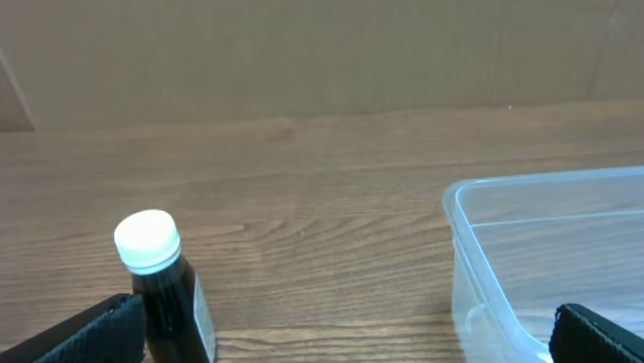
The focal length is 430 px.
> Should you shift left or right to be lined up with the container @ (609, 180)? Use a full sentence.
Measured against the claw, the container @ (609, 180) lies right.
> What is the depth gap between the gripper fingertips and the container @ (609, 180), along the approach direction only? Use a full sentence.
Moving straight along its axis, the tool tip reaches the level of the container @ (609, 180) after 6.9 inches.
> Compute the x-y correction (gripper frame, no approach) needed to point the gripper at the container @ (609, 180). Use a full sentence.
To center the container @ (609, 180) on the tool axis, the gripper moves 6.7 inches to the right and 2.2 inches down.
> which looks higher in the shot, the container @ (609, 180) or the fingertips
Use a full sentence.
The container @ (609, 180) is higher in the shot.
